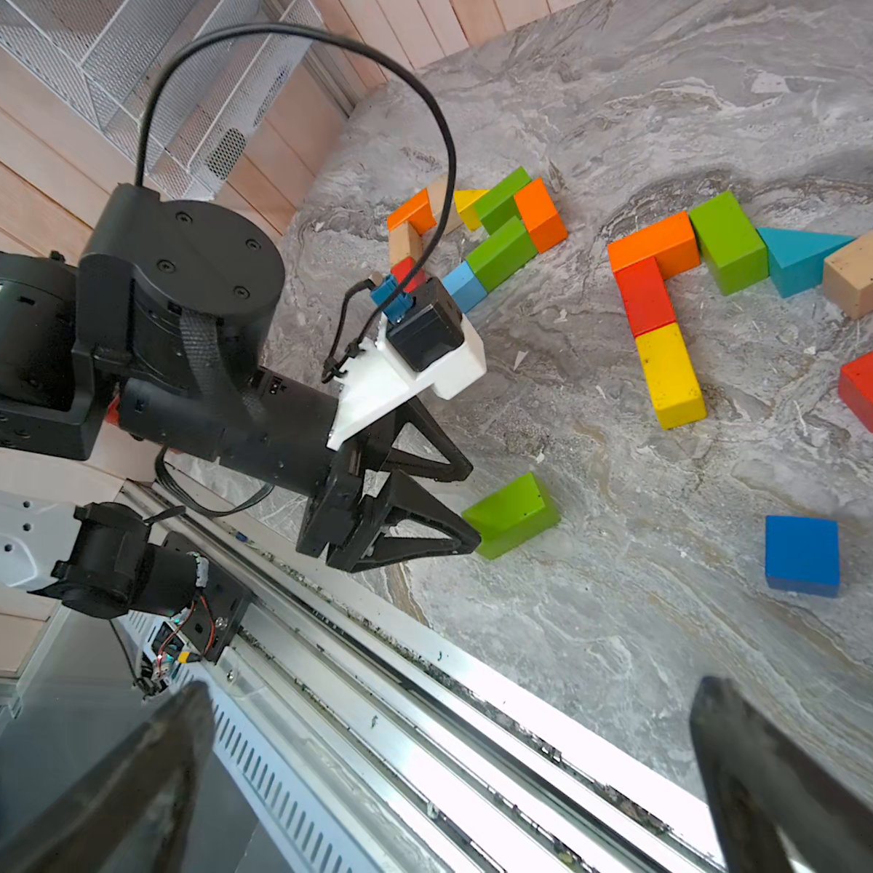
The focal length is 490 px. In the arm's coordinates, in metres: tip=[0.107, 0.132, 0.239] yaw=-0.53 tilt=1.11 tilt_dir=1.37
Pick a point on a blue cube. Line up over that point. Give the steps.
Blue cube: at (802, 554)
Going straight down, the gripper lands at: (693, 737)
Error right in the image ~ 0.074 m
Error up in the image ~ 0.072 m
Image right, in the arm's axes = (cos(yaw), sin(yaw)) = (cos(-0.53), sin(-0.53)) = (0.863, -0.506)
Image up, in the arm's axes = (-sin(yaw), cos(yaw)) = (0.506, 0.863)
Move = error right * image right + error up * image up = 0.074 * (0.863, -0.506) + 0.072 * (0.506, 0.863) = (0.100, 0.025) m
New position = tip + move = (0.107, 0.132) + (0.100, 0.025) = (0.207, 0.157) m
Distance to move = sqrt(0.100**2 + 0.025**2) = 0.103 m
Lined up before the move (within 0.02 m)? 0.103 >= 0.02, so no
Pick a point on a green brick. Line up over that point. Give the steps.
Green brick: at (511, 514)
Going straight down, the gripper lands at: (693, 737)
Error right in the image ~ -0.085 m
Error up in the image ~ 0.125 m
Image right, in the arm's axes = (cos(yaw), sin(yaw)) = (cos(-0.53), sin(-0.53)) = (0.863, -0.506)
Image up, in the arm's axes = (-sin(yaw), cos(yaw)) = (0.506, 0.863)
Move = error right * image right + error up * image up = -0.085 * (0.863, -0.506) + 0.125 * (0.506, 0.863) = (-0.010, 0.151) m
New position = tip + move = (0.107, 0.132) + (-0.010, 0.151) = (0.097, 0.283) m
Distance to move = sqrt((-0.010)**2 + 0.151**2) = 0.151 m
Lined up before the move (within 0.02 m)? 0.151 >= 0.02, so no
